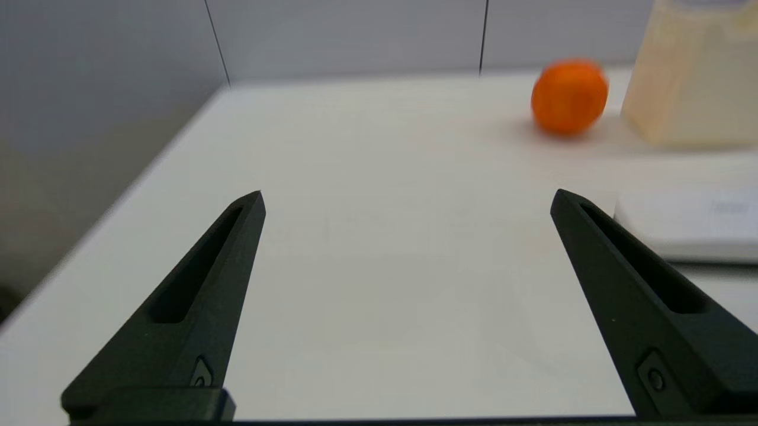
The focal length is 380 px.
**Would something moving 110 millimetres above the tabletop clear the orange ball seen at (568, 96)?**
Yes.

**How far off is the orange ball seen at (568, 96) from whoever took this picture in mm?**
391

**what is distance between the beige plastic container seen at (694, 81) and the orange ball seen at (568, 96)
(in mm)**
107

